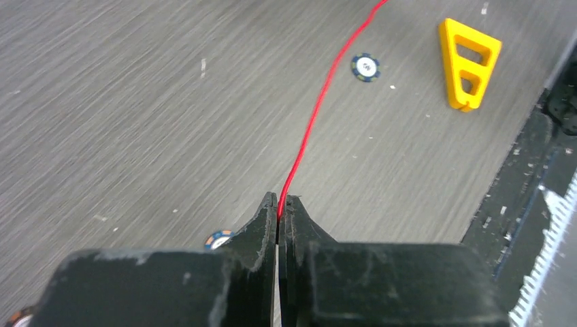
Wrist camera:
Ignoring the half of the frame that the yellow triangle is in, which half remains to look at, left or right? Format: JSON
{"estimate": "left"}

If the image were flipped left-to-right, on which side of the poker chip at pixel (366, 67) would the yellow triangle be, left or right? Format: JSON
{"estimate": "left"}

